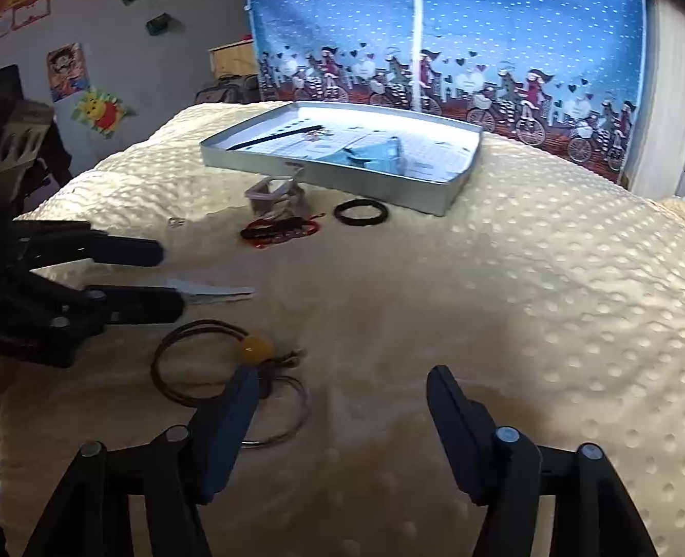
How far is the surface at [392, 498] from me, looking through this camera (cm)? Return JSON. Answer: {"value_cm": 10.0}
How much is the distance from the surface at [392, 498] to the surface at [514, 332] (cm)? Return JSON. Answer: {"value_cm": 12.0}
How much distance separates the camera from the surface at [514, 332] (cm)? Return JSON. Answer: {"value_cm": 16.7}
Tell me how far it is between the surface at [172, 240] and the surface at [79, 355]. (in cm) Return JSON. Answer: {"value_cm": 12.8}
